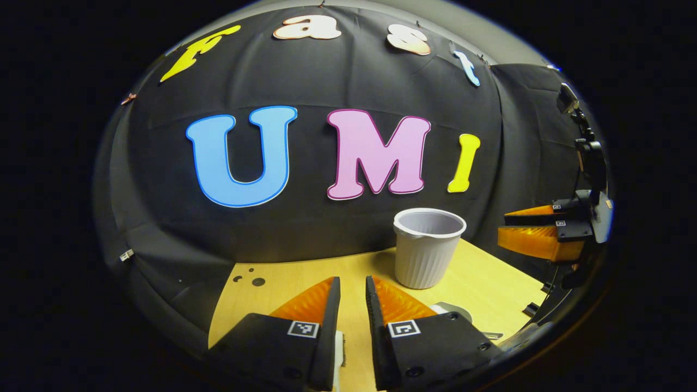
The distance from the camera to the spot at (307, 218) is 53 centimetres.
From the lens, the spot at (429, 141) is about 53 centimetres away.
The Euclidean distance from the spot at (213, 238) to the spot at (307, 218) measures 38 centimetres.
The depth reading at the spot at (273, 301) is 43 centimetres.
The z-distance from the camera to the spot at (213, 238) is 47 centimetres.
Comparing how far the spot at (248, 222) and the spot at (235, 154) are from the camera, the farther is the spot at (248, 222).
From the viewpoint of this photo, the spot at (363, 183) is 53 centimetres away.
